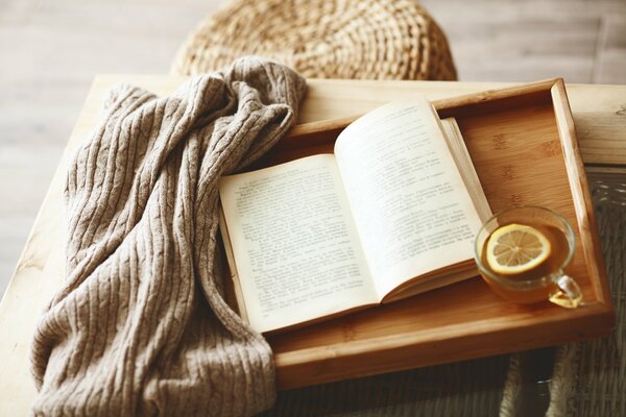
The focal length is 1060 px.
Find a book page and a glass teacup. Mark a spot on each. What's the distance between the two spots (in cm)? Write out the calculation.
Book page: at (406, 194), depth ~ 107.3 cm
Glass teacup: at (529, 272), depth ~ 98.9 cm
Offset across the image ~ 13.0 cm
Depth offset = 107.3 - 98.9 = 8.4 cm
Straight-line distance = sqrt(offset across the image**2 + depth offset**2) = sqrt(13.0**2 + 8.4**2) = 15.5 cm
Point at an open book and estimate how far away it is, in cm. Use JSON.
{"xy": [355, 219], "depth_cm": 110.2}
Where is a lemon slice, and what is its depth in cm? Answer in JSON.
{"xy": [516, 249], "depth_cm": 100.6}
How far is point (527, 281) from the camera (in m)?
0.98
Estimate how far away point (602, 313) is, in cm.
97.2
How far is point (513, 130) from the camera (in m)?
1.15
